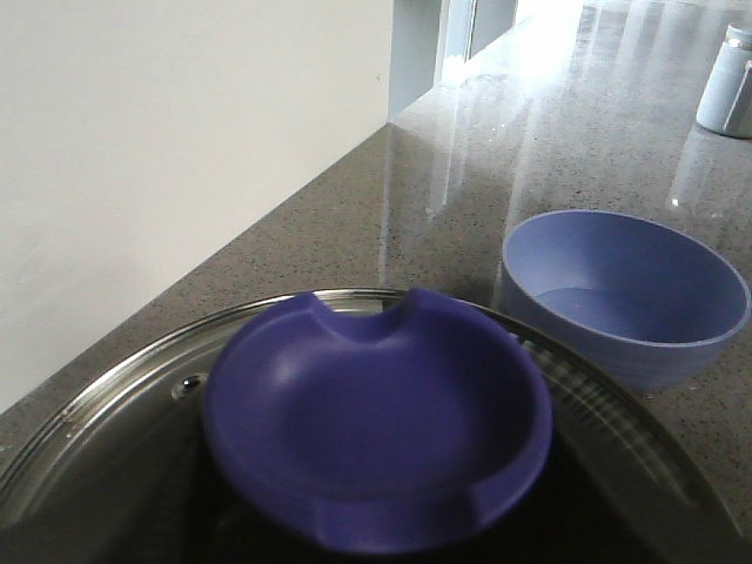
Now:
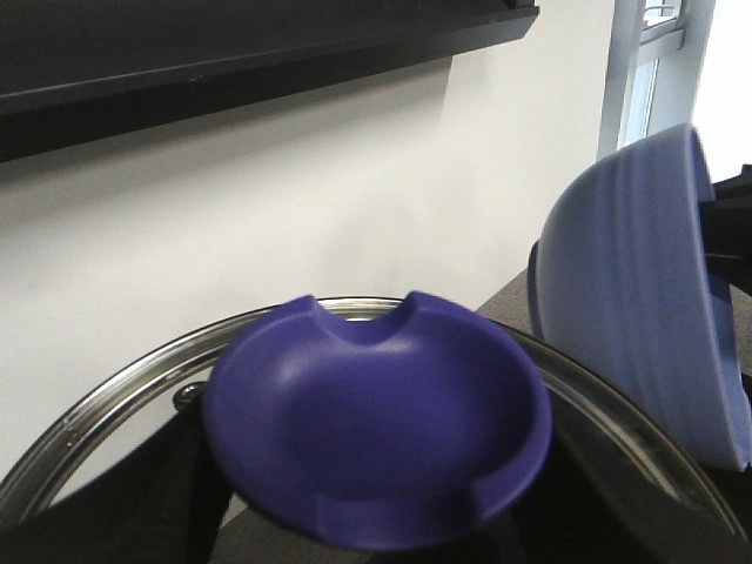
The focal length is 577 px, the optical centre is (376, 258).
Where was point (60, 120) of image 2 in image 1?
out of view
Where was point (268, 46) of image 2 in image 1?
out of view
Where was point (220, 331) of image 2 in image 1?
moved
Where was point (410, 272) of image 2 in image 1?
[78, 193]
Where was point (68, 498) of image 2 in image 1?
on the gripper
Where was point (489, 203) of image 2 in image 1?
[226, 92]
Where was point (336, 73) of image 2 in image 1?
out of view
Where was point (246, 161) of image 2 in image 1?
out of view
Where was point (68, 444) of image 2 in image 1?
on the gripper
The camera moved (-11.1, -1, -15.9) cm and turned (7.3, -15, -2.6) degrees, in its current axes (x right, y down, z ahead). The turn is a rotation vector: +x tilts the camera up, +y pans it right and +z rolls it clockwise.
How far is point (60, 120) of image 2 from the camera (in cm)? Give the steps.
Match in image 1: out of view, so can't triangulate
Estimated depth ≈ 20.9 cm
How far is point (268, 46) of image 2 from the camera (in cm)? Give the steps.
Match in image 1: out of view, so can't triangulate
Estimated depth ≈ 27.4 cm
